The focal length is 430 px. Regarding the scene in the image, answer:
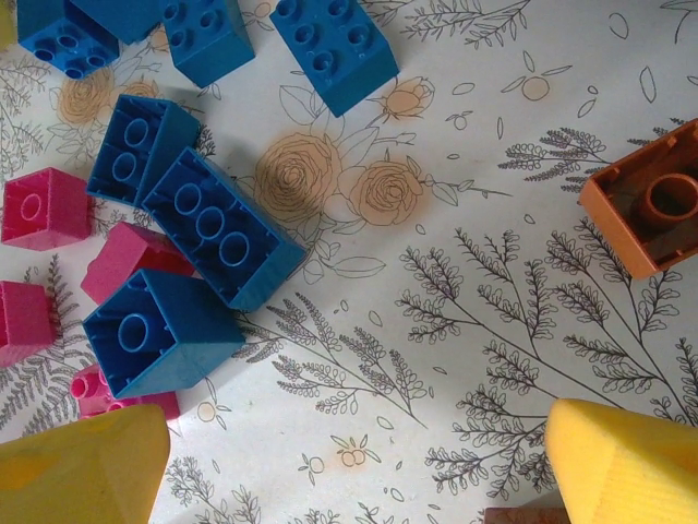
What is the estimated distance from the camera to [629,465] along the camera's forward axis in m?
0.07

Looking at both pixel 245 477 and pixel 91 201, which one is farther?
pixel 91 201

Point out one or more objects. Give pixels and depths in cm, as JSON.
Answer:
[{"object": "orange brick", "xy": [649, 207], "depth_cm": 11.6}]

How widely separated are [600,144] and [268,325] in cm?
13.8

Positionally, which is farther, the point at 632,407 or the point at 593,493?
the point at 632,407

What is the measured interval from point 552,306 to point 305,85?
13.4 cm

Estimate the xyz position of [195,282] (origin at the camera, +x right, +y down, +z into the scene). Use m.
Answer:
(-0.061, 0.008, 0.165)

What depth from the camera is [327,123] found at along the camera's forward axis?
17.9cm

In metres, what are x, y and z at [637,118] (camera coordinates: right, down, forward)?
(0.095, -0.048, 0.140)

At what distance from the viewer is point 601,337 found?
0.13 meters

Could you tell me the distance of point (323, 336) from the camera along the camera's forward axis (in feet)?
0.54

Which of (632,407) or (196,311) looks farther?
(196,311)

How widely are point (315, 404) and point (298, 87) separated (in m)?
0.13

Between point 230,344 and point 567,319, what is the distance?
11.9 cm

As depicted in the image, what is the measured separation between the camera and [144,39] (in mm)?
225

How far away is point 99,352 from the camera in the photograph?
144 millimetres

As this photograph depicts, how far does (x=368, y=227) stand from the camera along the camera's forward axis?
165 mm

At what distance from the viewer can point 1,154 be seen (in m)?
0.25
